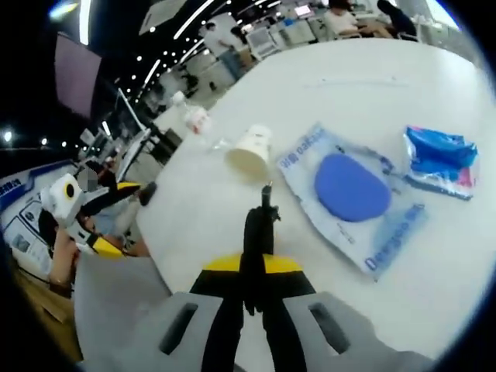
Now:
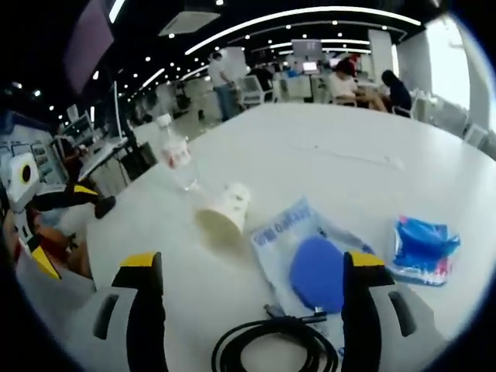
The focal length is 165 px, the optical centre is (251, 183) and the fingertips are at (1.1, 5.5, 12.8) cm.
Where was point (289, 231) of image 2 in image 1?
[309, 151]
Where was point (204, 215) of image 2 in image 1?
[231, 155]
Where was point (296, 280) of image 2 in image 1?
[320, 192]
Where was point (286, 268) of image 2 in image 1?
[310, 183]
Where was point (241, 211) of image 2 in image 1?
[263, 145]
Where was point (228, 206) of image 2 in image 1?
[249, 143]
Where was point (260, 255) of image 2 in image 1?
[286, 175]
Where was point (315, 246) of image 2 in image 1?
[335, 161]
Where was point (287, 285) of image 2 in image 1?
[313, 197]
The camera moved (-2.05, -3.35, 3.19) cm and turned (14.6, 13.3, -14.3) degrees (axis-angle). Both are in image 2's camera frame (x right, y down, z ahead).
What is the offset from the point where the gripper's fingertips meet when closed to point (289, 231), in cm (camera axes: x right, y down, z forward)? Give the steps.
Match in image 1: (309, 151)
Lens distortion: too large to triangulate
Depth ≈ 20.8 cm
Right of the camera ≈ 5.1 cm
Down from the camera ≈ 6.4 cm
Offset = (right, down, depth) - fingertips = (5.1, 6.4, 20.8) - (1.1, 5.5, 12.8) = (4.0, 0.9, 8.0) cm
Between the fingers? no
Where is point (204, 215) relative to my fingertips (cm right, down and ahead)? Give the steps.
Match in image 1: (231, 155)
Lens distortion: small
Without the rotation = (231, 155) rotated by (-14.6, -13.3, 14.3) degrees = (194, 188)
Parallax in y = 188 - 215 = -27 px
Pixels from centre = 188 - 183 = 5 px
Depth = (focal length * move down - pixels from centre * move ahead) / parallax = (165 * (-3.35) - 5 * 3.19) / (-27) = (-552.75 - 15.95) / (-27) = -568.7 / (-27) = 21.1 cm
Right of the camera ≈ -6.3 cm
Down from the camera ≈ 4.3 cm
Offset = (right, down, depth) - fingertips = (-6.3, 4.3, 21.1) - (1.1, 5.5, 12.8) = (-7.4, -1.2, 8.3) cm
Between the fingers? no
